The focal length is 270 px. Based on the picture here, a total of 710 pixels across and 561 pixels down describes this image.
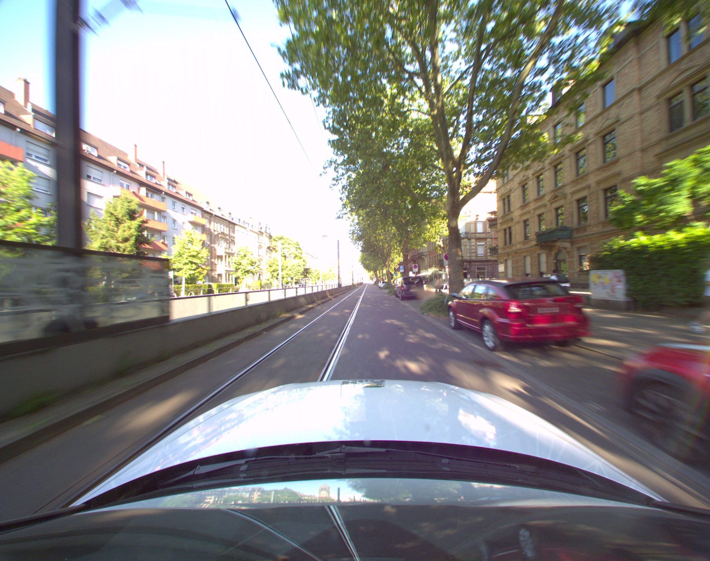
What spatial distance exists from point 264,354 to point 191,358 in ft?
4.91

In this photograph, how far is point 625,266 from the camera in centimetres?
952

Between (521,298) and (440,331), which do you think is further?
(440,331)

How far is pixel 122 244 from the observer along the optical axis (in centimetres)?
2614

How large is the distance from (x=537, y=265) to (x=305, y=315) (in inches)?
894

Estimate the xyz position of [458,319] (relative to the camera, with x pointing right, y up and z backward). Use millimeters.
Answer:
(2993, -1229, -8072)

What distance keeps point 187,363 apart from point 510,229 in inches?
1300

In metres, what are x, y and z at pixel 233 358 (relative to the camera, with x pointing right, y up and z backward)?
(-2.90, -1.79, -6.08)

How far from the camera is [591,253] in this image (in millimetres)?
11102

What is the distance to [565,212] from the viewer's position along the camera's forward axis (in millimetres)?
21061

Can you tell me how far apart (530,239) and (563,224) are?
5334mm

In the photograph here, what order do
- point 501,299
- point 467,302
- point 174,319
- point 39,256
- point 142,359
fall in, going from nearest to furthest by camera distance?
point 142,359 → point 174,319 → point 501,299 → point 467,302 → point 39,256

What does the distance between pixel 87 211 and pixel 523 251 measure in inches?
1220

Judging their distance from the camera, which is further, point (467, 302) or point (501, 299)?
point (467, 302)

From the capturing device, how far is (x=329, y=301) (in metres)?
22.4

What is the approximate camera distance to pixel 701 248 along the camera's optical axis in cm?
747

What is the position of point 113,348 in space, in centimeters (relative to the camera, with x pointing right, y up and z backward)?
(-354, -98, -382)

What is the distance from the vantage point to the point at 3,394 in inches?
106

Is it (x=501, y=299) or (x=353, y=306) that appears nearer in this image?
(x=501, y=299)

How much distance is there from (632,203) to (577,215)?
13400 millimetres

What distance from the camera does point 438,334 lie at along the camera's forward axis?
26.5ft

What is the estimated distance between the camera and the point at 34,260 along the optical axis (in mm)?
16020

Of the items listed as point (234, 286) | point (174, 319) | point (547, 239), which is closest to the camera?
point (174, 319)
